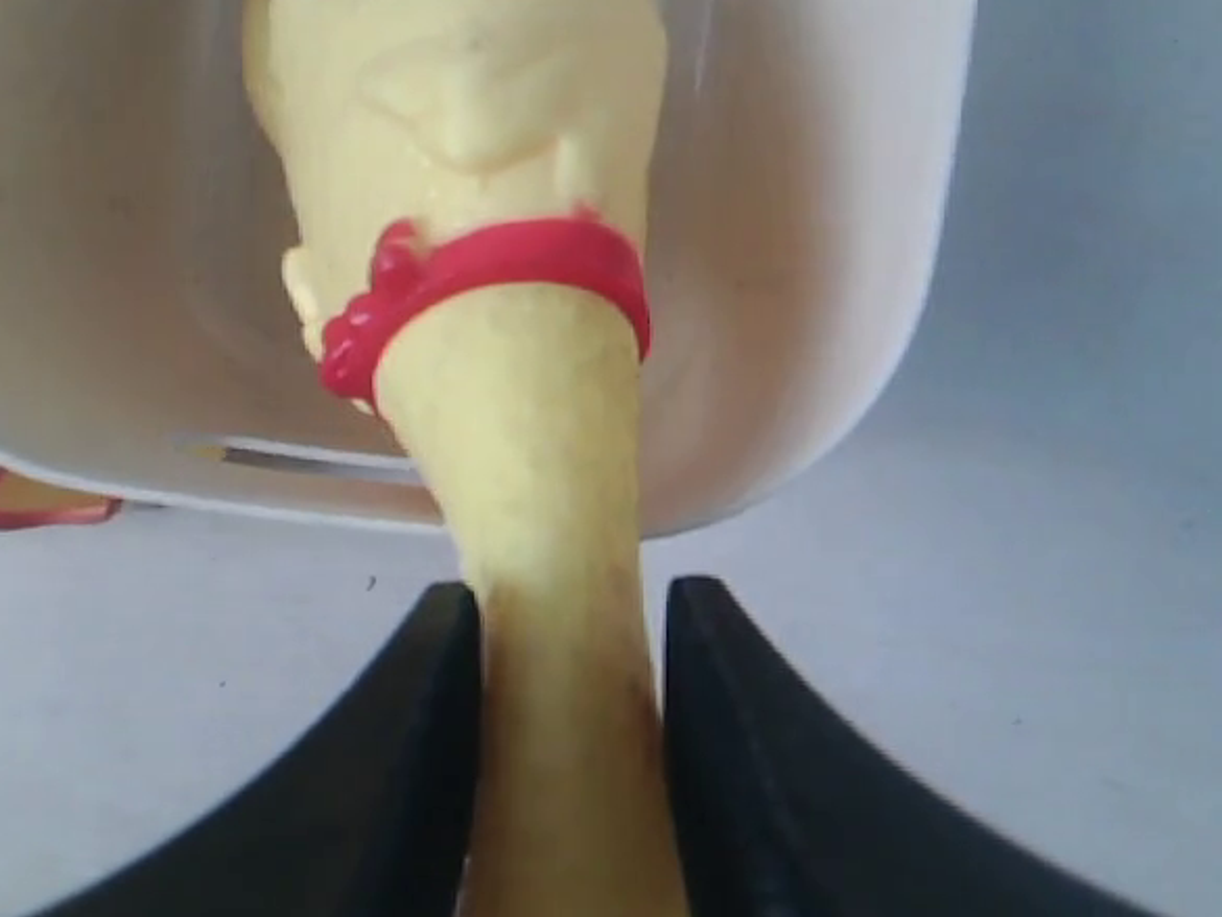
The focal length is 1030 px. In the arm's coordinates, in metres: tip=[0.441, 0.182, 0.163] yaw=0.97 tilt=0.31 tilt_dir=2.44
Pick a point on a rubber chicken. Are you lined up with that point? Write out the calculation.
Rubber chicken: at (458, 78)
Going straight down, the gripper lands at: (569, 653)
Gap right in the picture ~ -0.015 m
Gap up in the picture ~ 0.070 m
Picture right, in the arm's axes = (cos(yaw), sin(yaw)) = (cos(0.97), sin(0.97)) = (0.565, 0.825)
Picture up, in the arm's axes = (-sin(yaw), cos(yaw)) = (-0.825, 0.565)
Move = gap right * picture right + gap up * picture up = -0.015 * (0.565, 0.825) + 0.070 * (-0.825, 0.565) = (-0.066, 0.027) m
New position = tip + move = (0.441, 0.182) + (-0.066, 0.027) = (0.375, 0.209) m
Distance to move = sqrt((-0.066)**2 + 0.027**2) = 0.071 m
Lined up (within 0.02 m)? 0.071 >= 0.02, so no
